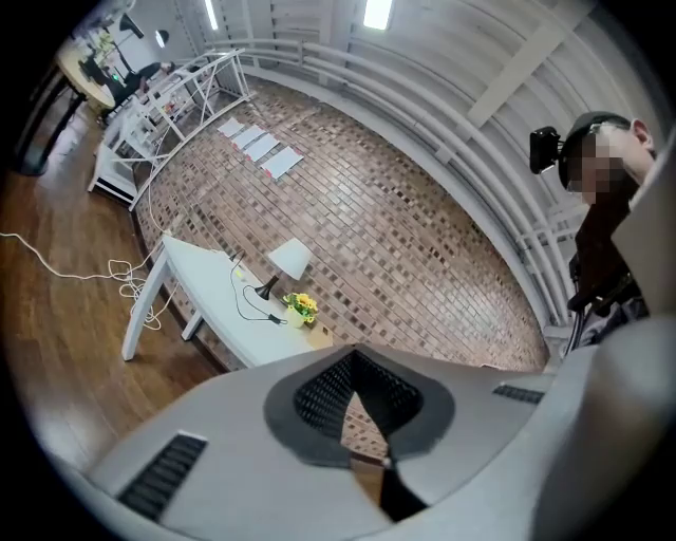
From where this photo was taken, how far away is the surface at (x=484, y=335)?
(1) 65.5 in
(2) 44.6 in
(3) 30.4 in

(2) 44.6 in

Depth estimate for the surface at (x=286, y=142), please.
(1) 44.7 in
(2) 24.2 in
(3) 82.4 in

(1) 44.7 in

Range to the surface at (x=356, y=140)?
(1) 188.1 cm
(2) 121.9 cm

(2) 121.9 cm

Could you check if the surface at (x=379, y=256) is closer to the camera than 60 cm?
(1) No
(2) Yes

(1) No

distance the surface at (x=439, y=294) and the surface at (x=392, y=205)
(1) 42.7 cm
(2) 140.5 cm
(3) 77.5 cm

(3) 77.5 cm

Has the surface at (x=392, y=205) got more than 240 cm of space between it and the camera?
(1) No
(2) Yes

(1) No

